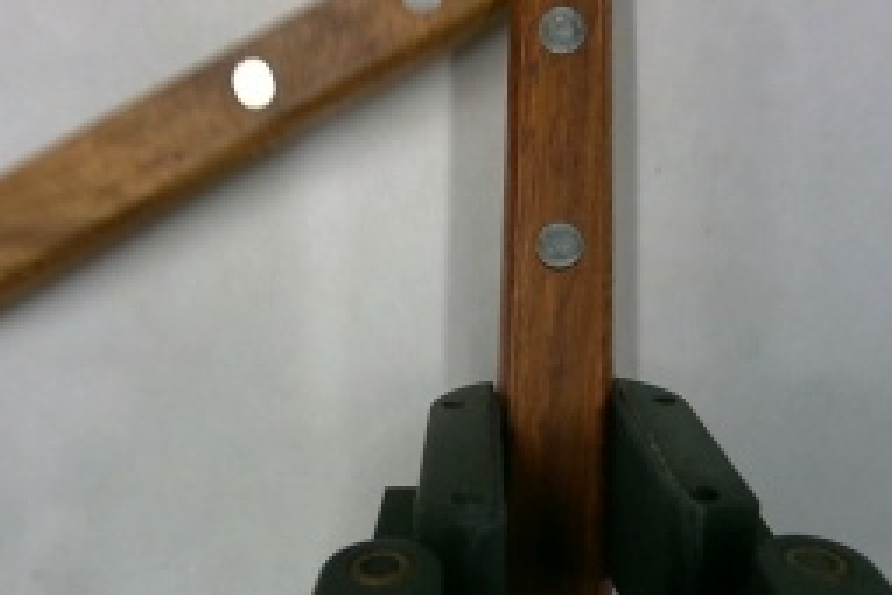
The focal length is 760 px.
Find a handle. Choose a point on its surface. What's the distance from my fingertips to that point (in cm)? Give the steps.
Where the fingertips would meet: at (554, 442), depth ~ 11.4 cm
Handle: at (1, 239), depth ~ 11.1 cm
Forward = object depth - fingertip depth = 11.1 - 11.4 = -0.3 cm
Right of the fingertips ~ -8.1 cm
Down from the fingertips ~ -3.0 cm
Distance = sqrt(forward**2 + right**2 + down**2) = sqrt((-0.3)**2 + (-8.1)**2 + (-3.0)**2) = 8.6 cm
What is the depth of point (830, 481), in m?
0.12
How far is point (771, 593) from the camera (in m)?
0.06
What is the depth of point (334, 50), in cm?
10.5
